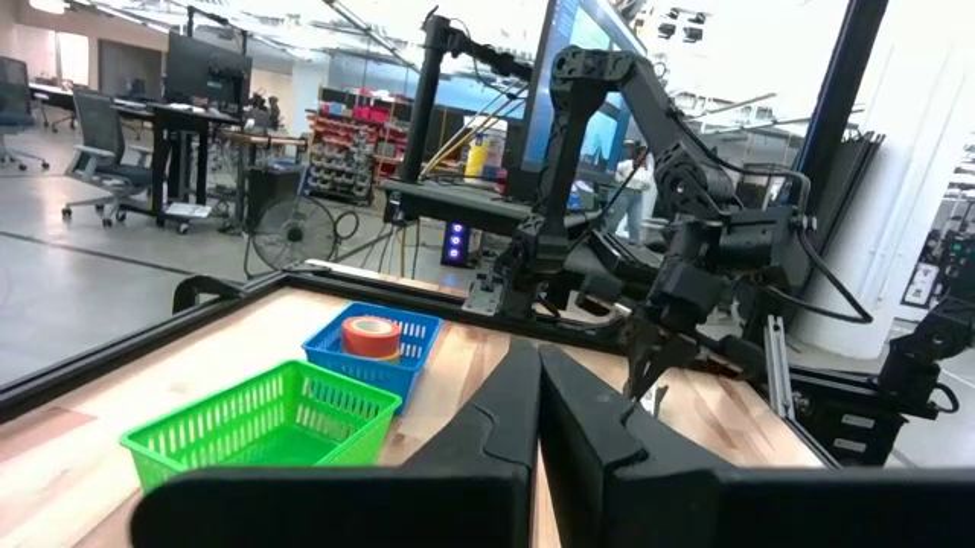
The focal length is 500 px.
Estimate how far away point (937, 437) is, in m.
2.096
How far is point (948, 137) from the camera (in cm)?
302.1
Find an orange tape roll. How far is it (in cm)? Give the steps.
Pixel: (370, 334)
Edges: (341, 335), (398, 340)
Size in pixels = sqrt((398 - 341)^2 + (340 - 335)^2) = 57 px
Physical size ≈ 6.2 cm
Depth = focal length * physical size / size in pixels = 500 * 6.2 / 57 = 54.4 cm
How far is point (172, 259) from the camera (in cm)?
288.4
